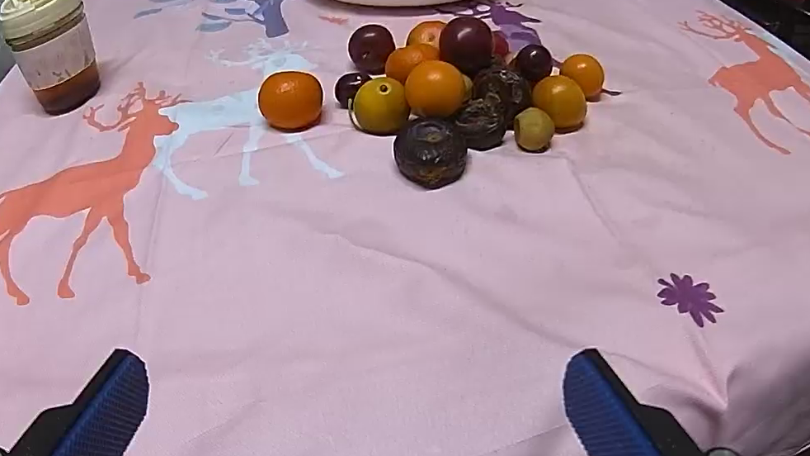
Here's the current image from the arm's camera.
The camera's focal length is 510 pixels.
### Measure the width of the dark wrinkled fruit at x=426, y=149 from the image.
approximately 4.2 cm

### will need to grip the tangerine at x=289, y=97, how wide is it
approximately 4.4 cm

